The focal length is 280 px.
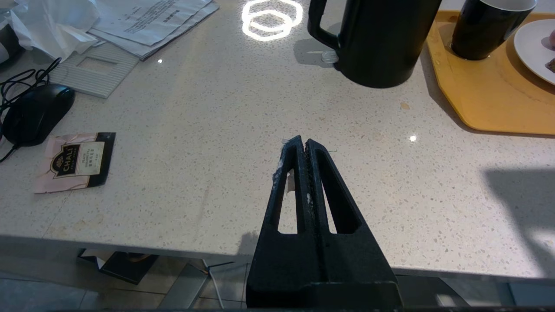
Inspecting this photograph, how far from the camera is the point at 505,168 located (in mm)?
374

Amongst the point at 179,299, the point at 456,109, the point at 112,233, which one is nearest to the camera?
the point at 112,233

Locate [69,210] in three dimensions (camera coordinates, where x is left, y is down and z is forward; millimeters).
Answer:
(259, 63, 347)

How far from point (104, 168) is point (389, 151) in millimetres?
385

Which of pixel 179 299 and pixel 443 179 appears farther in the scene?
pixel 179 299

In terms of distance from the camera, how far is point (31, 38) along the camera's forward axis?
44.4 centimetres

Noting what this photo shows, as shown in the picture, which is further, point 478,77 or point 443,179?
point 478,77

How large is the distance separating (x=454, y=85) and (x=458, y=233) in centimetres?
22.8

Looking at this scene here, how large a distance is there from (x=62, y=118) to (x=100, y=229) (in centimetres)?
20.2

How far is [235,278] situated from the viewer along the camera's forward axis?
3.361 ft

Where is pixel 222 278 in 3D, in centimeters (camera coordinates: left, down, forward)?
(20.5, 43.5, 103.3)

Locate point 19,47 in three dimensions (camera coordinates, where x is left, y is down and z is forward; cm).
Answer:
(43.5, -19.0, 47.0)

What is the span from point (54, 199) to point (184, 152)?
0.169 m

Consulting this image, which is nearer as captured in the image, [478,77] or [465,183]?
[465,183]

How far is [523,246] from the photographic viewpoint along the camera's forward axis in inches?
12.65

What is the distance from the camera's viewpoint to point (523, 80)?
0.457 meters

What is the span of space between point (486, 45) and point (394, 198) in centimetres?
32.0

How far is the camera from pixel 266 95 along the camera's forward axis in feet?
1.460

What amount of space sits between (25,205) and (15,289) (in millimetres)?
1105

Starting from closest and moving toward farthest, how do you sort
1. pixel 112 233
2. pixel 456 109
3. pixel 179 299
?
pixel 112 233 < pixel 456 109 < pixel 179 299

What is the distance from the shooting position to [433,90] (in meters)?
0.450

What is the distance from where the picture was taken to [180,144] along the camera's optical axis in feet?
1.293

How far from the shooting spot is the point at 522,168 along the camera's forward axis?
1.225 feet
